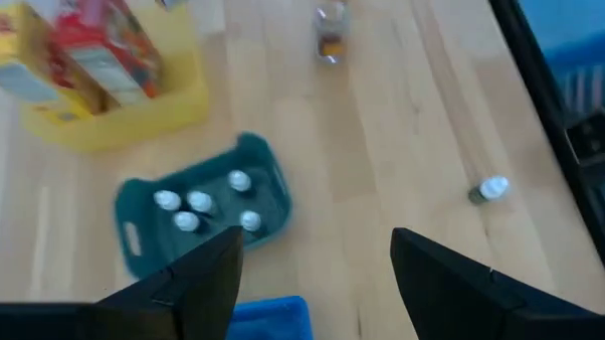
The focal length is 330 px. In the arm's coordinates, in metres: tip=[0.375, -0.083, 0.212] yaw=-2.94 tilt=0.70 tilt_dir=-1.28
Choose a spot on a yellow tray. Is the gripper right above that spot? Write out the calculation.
Yellow tray: at (146, 120)
Spot straight below the gripper: (315, 282)
Offset right in the picture ≈ -0.173 m
Offset up in the picture ≈ 0.161 m
Picture right, in the arm's axes = (cos(yaw), sin(yaw)) = (cos(-2.94), sin(-2.94)) = (-0.980, -0.200)
Picture up, in the arm's axes = (-sin(yaw), cos(yaw)) = (0.200, -0.980)
Move = offset right × picture right + offset up × picture up = -0.173 × (-0.980, -0.200) + 0.161 × (0.200, -0.980) = (0.202, -0.123) m
Target = tip + move = (0.375, -0.083) + (0.202, -0.123) = (0.577, -0.206) m
Distance to move = √(0.202² + (-0.123)²) = 0.237 m
Lined up (within 0.02 m)? 0.237 ≥ 0.02, so no
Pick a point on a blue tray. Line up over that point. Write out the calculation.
Blue tray: at (155, 242)
Spot straight below the gripper: (315, 282)
Offset right in the picture ≈ -0.160 m
Offset up in the picture ≈ 0.037 m
Picture right, in the arm's axes = (cos(yaw), sin(yaw)) = (cos(-2.94), sin(-2.94)) = (-0.980, -0.200)
Picture up, in the arm's axes = (-sin(yaw), cos(yaw)) = (0.200, -0.980)
Move = offset right × picture right + offset up × picture up = -0.160 × (-0.980, -0.200) + 0.037 × (0.200, -0.980) = (0.164, -0.004) m
Target = tip + move = (0.375, -0.083) + (0.164, -0.004) = (0.539, -0.087) m
Distance to move = √(0.164² + (-0.004)²) = 0.164 m
Lined up to begin with (within 0.02 m)? 0.164 ≥ 0.02, so no
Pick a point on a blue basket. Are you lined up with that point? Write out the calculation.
Blue basket: at (268, 330)
Spot straight below the gripper: (315, 282)
Offset right in the picture ≈ -0.046 m
Offset up in the picture ≈ -0.044 m
Picture right, in the arm's axes = (cos(yaw), sin(yaw)) = (cos(-2.94), sin(-2.94)) = (-0.980, -0.200)
Picture up, in the arm's axes = (-sin(yaw), cos(yaw)) = (0.200, -0.980)
Move = offset right × picture right + offset up × picture up = -0.046 × (-0.980, -0.200) + (-0.044) × (0.200, -0.980) = (0.036, 0.052) m
Target = tip + move = (0.375, -0.083) + (0.036, 0.052) = (0.411, -0.031) m
Distance to move = √(0.036² + 0.052²) = 0.063 m
Lined up (within 0.02 m)? 0.063 ≥ 0.02, so no
